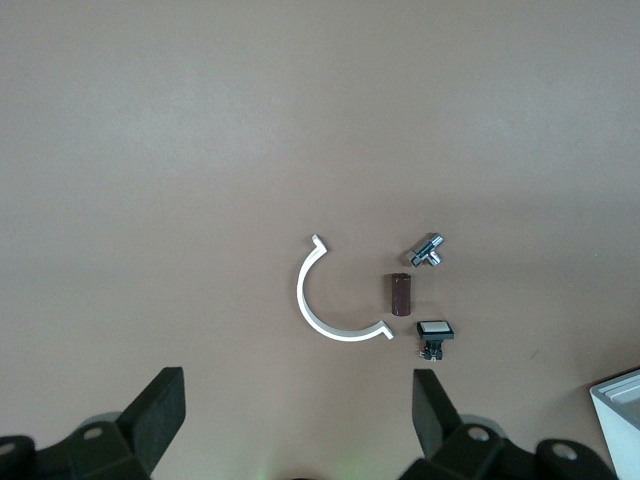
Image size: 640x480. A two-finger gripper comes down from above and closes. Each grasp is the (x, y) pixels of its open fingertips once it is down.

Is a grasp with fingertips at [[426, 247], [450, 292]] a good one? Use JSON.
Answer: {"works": false, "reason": "finger_hits_object"}

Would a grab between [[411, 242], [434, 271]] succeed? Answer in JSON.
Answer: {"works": true}

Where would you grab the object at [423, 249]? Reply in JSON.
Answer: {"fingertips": [[416, 238], [438, 267]]}

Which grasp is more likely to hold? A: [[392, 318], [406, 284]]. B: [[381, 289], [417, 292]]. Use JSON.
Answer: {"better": "B", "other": "finger_hits_object"}

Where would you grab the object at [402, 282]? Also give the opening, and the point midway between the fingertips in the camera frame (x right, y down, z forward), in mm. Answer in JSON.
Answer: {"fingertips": [[384, 292], [414, 292]], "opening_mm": 46, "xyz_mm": [118, 75, 603]}

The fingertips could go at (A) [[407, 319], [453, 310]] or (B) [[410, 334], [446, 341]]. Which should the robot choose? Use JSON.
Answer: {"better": "B", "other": "misses"}

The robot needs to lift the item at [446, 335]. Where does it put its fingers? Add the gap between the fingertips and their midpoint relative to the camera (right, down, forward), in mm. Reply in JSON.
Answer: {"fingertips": [[408, 337], [458, 331]], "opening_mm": 80, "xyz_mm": [176, 144, 616]}

